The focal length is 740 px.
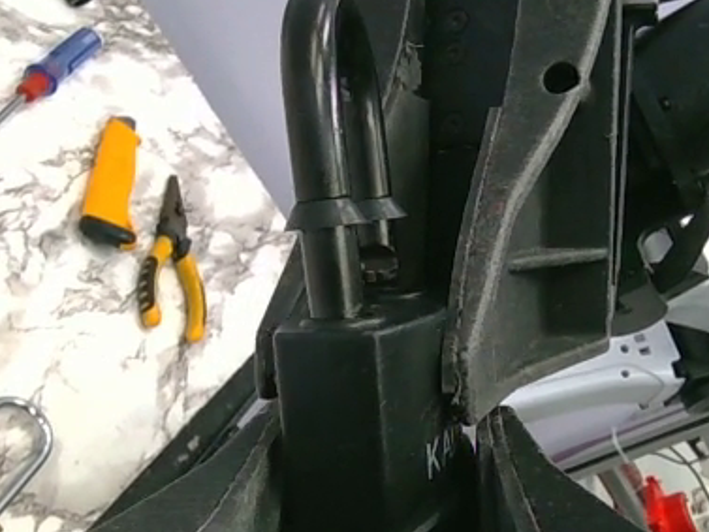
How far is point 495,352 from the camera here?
0.424ft

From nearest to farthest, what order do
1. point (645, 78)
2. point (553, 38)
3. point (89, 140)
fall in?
point (553, 38), point (645, 78), point (89, 140)

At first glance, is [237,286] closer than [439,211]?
No

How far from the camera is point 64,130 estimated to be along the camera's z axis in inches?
23.03

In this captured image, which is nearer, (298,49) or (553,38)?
(298,49)

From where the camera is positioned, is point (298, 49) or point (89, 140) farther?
point (89, 140)

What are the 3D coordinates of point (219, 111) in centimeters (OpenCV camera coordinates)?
(-14.0, -16.0, 80.4)

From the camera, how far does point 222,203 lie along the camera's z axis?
28.02 inches

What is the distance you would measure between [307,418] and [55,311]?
17.03 inches

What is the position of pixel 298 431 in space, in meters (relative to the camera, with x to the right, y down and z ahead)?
(-0.008, 0.024, 0.107)

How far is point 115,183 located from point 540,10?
461 millimetres

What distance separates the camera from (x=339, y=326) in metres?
0.105

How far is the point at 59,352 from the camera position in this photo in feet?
1.586

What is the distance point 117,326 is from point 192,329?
0.203 ft

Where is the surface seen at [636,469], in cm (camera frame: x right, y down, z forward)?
(56.7, 40.8, 141.0)

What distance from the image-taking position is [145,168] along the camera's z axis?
2.103ft

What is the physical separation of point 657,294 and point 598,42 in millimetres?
169

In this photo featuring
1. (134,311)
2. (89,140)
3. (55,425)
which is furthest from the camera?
(89,140)

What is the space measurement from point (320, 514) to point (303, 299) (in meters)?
0.042

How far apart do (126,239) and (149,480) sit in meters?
0.172

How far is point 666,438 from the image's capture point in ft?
2.463

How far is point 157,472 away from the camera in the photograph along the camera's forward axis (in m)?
0.499

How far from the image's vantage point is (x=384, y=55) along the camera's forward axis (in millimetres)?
177
